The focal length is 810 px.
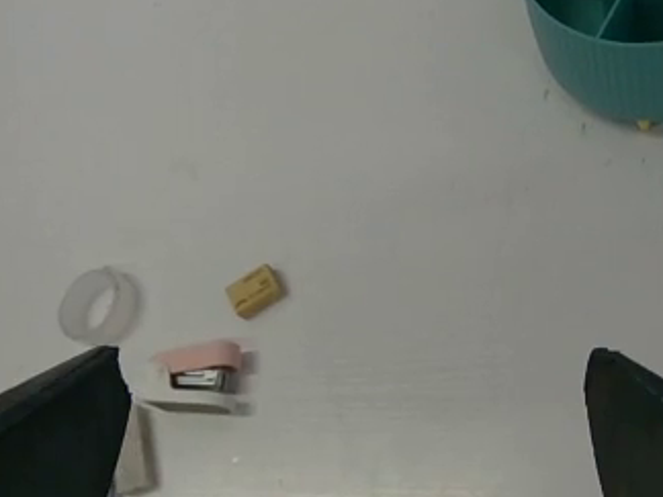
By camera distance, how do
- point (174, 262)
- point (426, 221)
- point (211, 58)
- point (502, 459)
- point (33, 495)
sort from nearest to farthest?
point (33, 495) < point (502, 459) < point (426, 221) < point (174, 262) < point (211, 58)

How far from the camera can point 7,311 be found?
607 millimetres

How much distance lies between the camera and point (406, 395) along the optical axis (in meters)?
0.47

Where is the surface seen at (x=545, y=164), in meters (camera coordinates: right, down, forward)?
(0.132, -0.052, 0.489)

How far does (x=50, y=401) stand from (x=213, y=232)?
449 mm

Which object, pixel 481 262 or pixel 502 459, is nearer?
pixel 502 459

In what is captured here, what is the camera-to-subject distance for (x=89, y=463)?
13.3 centimetres

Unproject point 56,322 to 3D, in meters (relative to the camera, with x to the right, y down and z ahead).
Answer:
(-0.196, 0.053, 0.585)

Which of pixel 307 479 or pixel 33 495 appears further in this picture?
pixel 307 479

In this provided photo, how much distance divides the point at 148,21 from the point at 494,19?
0.29 metres

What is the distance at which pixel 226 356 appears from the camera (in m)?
0.50

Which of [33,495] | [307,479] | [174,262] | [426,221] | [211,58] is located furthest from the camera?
[211,58]

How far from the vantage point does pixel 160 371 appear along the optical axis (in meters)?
0.50

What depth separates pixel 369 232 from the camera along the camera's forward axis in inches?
20.36

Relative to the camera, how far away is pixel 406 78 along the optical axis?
55.5 cm

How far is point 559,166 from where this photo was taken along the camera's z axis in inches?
19.08

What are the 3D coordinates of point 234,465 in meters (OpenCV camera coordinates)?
(-0.058, 0.131, 0.488)

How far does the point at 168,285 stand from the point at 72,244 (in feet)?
0.32

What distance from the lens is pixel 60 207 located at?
0.63m

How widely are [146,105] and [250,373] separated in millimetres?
248

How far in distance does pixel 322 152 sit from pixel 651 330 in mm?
248

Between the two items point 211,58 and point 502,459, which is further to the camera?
point 211,58

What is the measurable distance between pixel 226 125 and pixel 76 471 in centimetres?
48.8
